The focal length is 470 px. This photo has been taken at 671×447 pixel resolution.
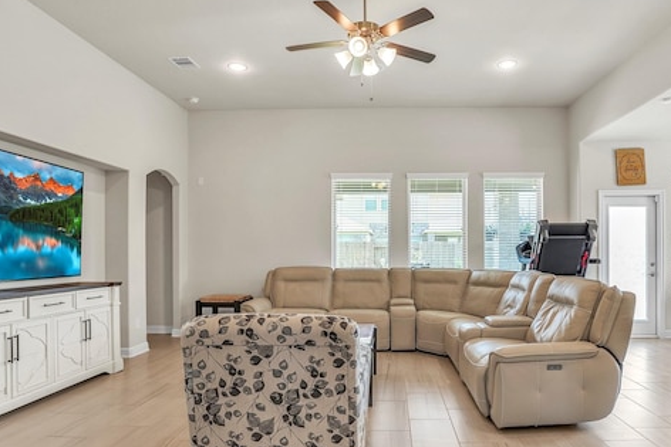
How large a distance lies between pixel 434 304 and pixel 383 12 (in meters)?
3.58

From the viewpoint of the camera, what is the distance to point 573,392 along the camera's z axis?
3.02m

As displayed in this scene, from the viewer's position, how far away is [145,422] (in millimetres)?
3519

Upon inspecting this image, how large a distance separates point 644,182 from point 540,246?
269 cm

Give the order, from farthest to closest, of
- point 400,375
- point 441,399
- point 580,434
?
point 400,375 > point 441,399 > point 580,434

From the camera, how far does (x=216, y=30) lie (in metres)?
4.28

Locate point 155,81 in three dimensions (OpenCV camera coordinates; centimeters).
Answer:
(-210, -168, 574)

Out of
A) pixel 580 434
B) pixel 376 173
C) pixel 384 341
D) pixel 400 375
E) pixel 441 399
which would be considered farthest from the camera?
pixel 376 173

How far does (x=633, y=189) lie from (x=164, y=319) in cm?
686

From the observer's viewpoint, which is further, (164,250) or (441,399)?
(164,250)

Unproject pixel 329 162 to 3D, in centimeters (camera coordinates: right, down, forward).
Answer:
(-7, -87, 670)

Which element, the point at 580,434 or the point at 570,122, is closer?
the point at 580,434

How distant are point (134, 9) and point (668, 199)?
666 centimetres

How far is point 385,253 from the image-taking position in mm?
6596

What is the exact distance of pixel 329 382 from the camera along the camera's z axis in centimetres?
216

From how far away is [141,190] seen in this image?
18.8 ft

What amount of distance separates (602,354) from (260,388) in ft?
7.63

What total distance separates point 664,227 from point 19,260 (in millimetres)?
7349

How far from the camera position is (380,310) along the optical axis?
5.90 metres

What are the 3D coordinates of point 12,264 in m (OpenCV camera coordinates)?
(-2.64, 0.34, 4.15)

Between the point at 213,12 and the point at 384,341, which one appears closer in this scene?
the point at 213,12

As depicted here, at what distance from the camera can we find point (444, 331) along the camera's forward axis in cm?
528

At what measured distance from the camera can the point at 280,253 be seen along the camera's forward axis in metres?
6.74
